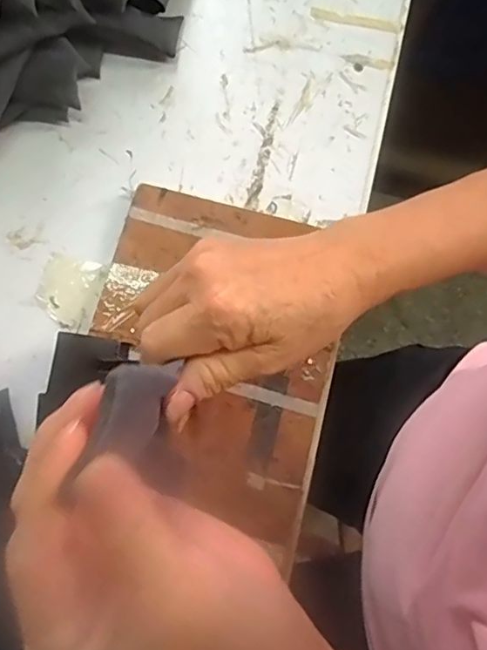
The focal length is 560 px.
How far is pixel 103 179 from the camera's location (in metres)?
0.450

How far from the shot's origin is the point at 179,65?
466 mm

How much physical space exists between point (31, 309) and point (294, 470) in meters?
0.231

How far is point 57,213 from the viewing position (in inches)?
17.50

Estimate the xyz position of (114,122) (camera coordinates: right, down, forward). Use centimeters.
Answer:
(-10.9, -17.1, 45.6)

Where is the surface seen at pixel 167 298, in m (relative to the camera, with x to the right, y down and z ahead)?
(-0.035, -0.012, 0.256)

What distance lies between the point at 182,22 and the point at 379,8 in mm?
173

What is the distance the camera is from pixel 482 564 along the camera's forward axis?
313mm

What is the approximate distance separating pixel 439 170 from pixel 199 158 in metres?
0.799

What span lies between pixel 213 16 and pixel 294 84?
0.100m

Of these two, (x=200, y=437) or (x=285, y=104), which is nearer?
(x=200, y=437)

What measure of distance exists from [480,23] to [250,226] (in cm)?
59.4

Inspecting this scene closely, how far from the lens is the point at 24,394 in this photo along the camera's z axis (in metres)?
0.411

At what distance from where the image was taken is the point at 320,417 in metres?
0.416

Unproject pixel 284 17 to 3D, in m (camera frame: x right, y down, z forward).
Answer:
(0.036, -0.269, 0.472)

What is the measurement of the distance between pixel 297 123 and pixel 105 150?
0.162 m

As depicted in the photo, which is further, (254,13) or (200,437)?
(254,13)

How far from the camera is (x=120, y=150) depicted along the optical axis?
453 millimetres

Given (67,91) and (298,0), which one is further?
(298,0)

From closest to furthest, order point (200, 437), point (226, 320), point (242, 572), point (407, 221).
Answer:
point (242, 572), point (226, 320), point (407, 221), point (200, 437)

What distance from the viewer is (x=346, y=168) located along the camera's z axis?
1.486 ft

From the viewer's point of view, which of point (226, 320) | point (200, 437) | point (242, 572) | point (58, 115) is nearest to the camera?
point (242, 572)

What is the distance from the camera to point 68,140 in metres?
0.454
